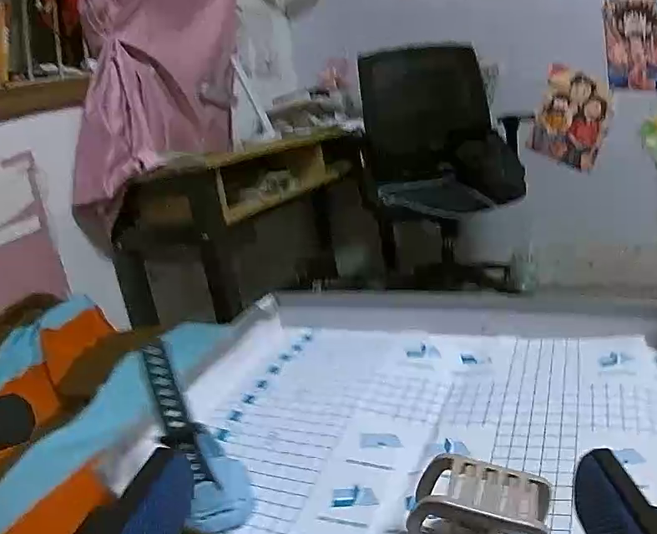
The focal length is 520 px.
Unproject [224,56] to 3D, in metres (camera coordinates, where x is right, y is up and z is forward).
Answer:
(-0.350, 0.694, 1.570)

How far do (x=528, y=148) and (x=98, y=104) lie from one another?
1527 millimetres

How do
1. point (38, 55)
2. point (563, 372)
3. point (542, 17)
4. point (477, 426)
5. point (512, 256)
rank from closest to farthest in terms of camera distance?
point (477, 426)
point (563, 372)
point (38, 55)
point (542, 17)
point (512, 256)

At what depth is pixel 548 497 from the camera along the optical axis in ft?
0.631

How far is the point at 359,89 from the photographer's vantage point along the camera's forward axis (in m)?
1.806

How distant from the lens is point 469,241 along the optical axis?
2.092 metres

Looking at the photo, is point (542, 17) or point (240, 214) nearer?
point (240, 214)

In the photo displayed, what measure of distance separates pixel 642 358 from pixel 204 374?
1.082 feet

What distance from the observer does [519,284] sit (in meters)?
1.966

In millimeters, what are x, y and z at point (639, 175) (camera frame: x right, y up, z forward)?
(1184, 381, 1694)

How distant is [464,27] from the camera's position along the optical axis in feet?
5.953

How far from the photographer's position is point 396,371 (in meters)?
0.369

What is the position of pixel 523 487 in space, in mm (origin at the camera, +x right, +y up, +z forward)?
(82, -94, 193)

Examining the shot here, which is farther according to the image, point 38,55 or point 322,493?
point 38,55

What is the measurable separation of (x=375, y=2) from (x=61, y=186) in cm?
145.4

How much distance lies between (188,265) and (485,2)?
1.468 meters

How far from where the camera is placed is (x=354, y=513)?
25.1 centimetres

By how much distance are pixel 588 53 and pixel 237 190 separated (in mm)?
1401

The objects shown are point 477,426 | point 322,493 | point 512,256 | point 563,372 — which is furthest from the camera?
point 512,256

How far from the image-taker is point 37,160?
1064mm

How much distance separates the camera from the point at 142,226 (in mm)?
1197

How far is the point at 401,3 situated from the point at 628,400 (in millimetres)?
1978
